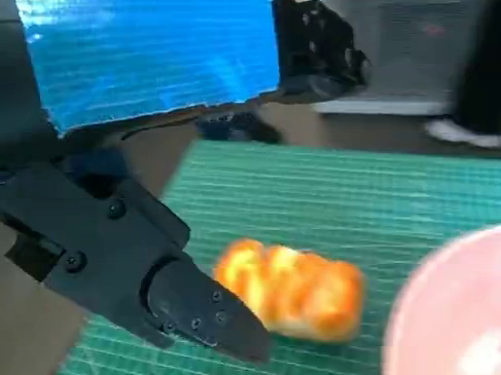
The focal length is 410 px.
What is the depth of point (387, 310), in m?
0.309
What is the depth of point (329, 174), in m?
0.423
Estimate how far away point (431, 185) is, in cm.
39.6
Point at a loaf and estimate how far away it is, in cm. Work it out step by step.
Pixel: (305, 294)
Endpoints: (214, 273), (361, 309)
Span in pixels = sqrt((361 - 214)^2 + (309 - 273)^2) = 151 px
Physical span ≈ 10.9 cm
Distance = focal length * physical span / span in pixels = 410 * 10.9 / 151 = 29.6 cm
